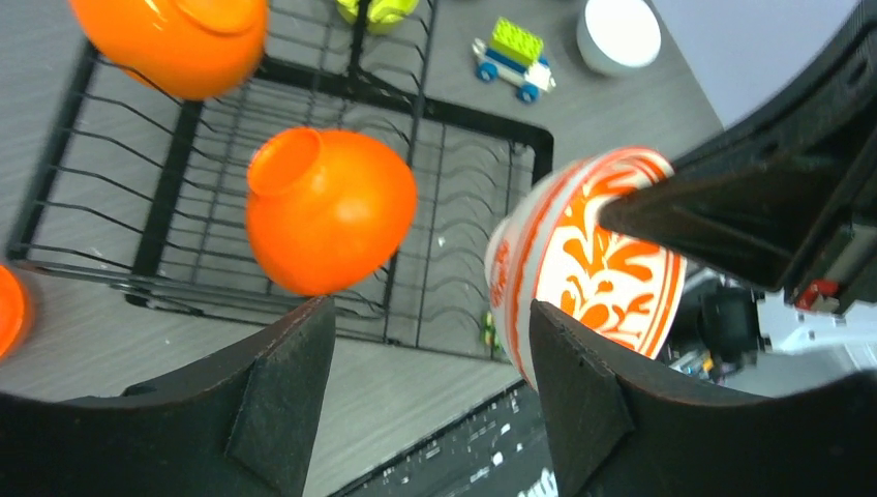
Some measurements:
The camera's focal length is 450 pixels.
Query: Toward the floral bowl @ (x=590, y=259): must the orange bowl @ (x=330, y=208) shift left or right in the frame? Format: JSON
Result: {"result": "right"}
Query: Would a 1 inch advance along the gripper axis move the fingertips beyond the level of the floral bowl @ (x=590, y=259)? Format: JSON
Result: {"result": false}
